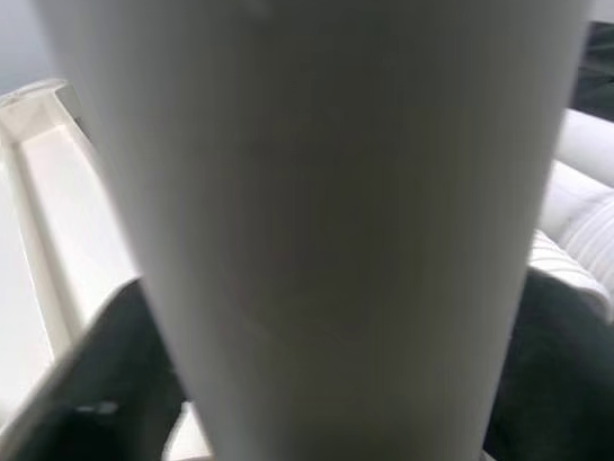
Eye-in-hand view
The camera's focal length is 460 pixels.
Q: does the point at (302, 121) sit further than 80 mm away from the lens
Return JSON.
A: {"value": false}
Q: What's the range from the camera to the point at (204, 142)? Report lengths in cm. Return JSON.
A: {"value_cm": 4.6}
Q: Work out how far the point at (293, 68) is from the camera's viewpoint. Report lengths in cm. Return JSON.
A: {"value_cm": 4.2}
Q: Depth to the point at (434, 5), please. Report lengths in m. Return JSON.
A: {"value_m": 0.042}
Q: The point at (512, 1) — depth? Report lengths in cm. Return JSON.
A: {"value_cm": 5.2}
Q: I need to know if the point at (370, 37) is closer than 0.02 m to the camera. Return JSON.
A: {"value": false}
